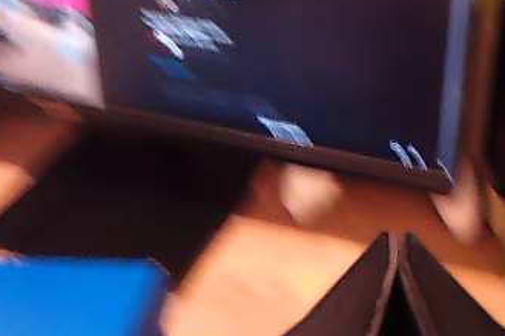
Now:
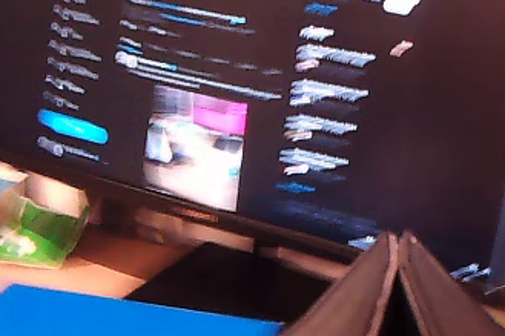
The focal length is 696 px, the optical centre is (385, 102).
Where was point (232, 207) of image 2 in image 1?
[100, 101]
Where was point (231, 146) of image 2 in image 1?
[75, 18]
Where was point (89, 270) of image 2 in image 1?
out of view
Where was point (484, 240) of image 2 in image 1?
[414, 109]
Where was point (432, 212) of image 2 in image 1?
[345, 81]
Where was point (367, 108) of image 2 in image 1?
out of view
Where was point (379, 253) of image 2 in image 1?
on the gripper
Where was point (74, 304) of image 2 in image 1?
out of view
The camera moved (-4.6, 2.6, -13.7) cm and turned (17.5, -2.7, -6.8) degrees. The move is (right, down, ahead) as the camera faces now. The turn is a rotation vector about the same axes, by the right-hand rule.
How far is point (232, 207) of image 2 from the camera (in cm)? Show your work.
In image 1: (100, 101)
Lens distortion: small
Without the rotation = (100, 101) rotated by (-17.5, 2.7, 6.8) degrees = (117, 284)
Shift in x = 117 − 232 = -115 px
Pixels from centre = 117 − 385 = -268 px
Depth = (focal length × move right − pixels from centre × move ahead) / shift = (696 × (-4.6) − (-268) × (-13.7)) / (-115) = (-3201.6 − 3671.6) / (-115) = -6873.2 / (-115) = 59.8 cm
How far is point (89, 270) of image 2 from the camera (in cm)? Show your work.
In image 1: out of view, so can't triangulate
Depth by eye ≈ 71.2 cm
